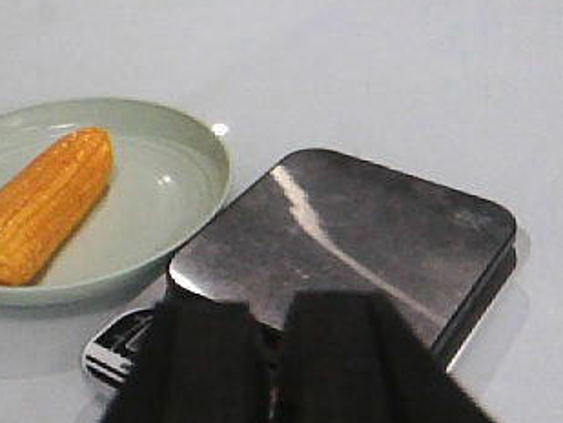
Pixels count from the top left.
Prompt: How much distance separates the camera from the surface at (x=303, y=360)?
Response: Around 9.6 cm

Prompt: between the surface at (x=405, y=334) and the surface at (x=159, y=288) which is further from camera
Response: The surface at (x=159, y=288)

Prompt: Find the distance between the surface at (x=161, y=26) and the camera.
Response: Around 76.6 cm

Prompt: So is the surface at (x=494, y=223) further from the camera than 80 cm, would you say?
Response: No

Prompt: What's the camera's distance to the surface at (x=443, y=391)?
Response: Around 8.9 cm

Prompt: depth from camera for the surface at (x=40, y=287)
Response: Around 43.8 cm

